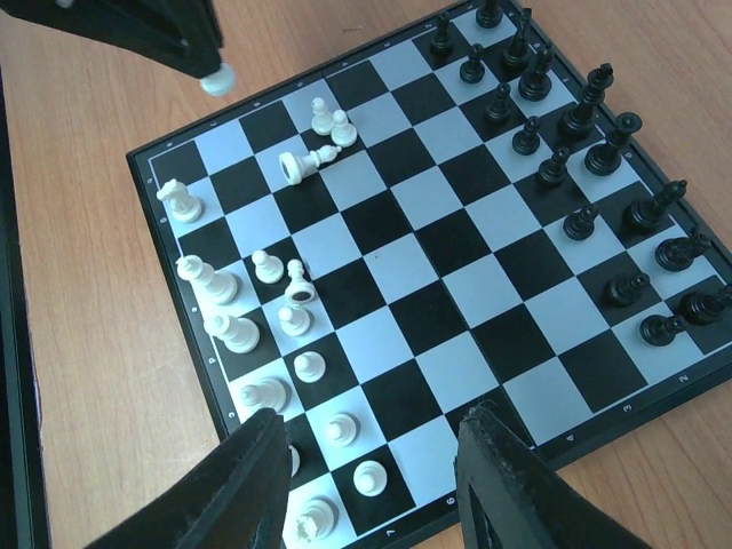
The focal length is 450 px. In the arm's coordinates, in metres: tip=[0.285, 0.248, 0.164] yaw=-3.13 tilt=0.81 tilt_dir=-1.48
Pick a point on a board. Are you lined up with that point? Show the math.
Board: at (459, 300)
Where the gripper would land if lowered vertically: (393, 437)
Gap right in the image ~ 0.036 m
Gap up in the image ~ 0.070 m
Image right, in the arm's axes = (cos(yaw), sin(yaw)) = (cos(-3.13), sin(-3.13)) = (-1.000, -0.012)
Image up, in the arm's axes = (-sin(yaw), cos(yaw)) = (0.012, -1.000)
Move = gap right * image right + gap up * image up = 0.036 * (-1.000, -0.012) + 0.070 * (0.012, -1.000) = (-0.035, -0.070) m
Target = tip + move = (0.285, 0.248) + (-0.035, -0.070) = (0.250, 0.178) m
Distance to move = sqrt((-0.035)**2 + (-0.070)**2) = 0.078 m
Lined up (within 0.02 m)? 0.078 >= 0.02, so no
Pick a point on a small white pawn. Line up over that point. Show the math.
Small white pawn: at (344, 134)
Where the gripper would land if lowered vertically: (393, 437)
Gap right in the image ~ -0.028 m
Gap up in the image ~ 0.173 m
Image right, in the arm's axes = (cos(yaw), sin(yaw)) = (cos(-3.13), sin(-3.13)) = (-1.000, -0.012)
Image up, in the arm's axes = (-sin(yaw), cos(yaw)) = (0.012, -1.000)
Move = gap right * image right + gap up * image up = -0.028 * (-1.000, -0.012) + 0.173 * (0.012, -1.000) = (0.030, -0.173) m
Target = tip + move = (0.285, 0.248) + (0.030, -0.173) = (0.315, 0.075) m
Distance to move = sqrt(0.030**2 + (-0.173)**2) = 0.176 m
Lined up to begin with (within 0.02 m)? 0.176 >= 0.02, so no
